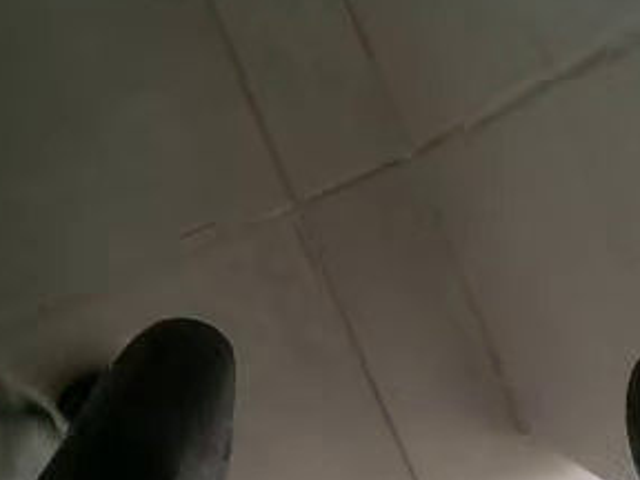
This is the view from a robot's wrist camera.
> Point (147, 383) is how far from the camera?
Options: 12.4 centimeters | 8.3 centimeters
8.3 centimeters
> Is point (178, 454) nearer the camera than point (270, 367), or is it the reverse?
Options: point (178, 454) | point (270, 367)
point (178, 454)
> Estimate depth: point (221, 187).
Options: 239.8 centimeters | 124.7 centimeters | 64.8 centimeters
64.8 centimeters
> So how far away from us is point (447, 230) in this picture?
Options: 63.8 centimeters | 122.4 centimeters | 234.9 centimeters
63.8 centimeters
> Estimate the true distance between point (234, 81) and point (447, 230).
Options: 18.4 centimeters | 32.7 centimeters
18.4 centimeters
